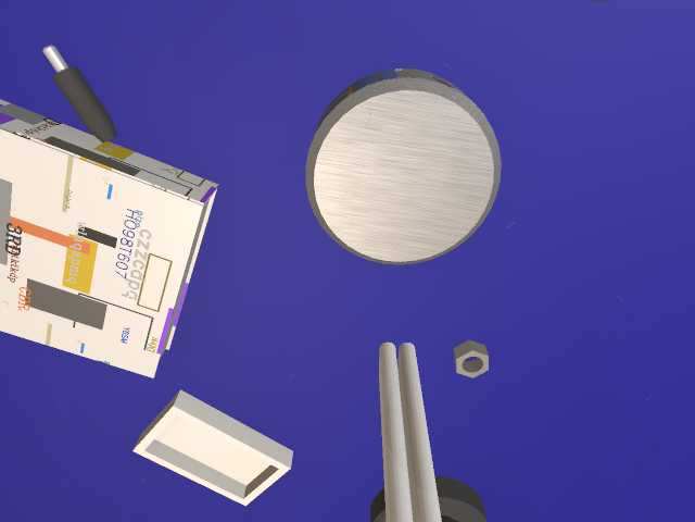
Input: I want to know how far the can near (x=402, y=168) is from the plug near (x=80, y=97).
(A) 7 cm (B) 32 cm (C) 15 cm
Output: (C)
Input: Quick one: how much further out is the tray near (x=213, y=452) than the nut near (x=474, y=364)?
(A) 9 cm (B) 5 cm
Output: (B)
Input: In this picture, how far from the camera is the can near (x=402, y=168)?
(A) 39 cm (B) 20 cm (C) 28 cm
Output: (B)
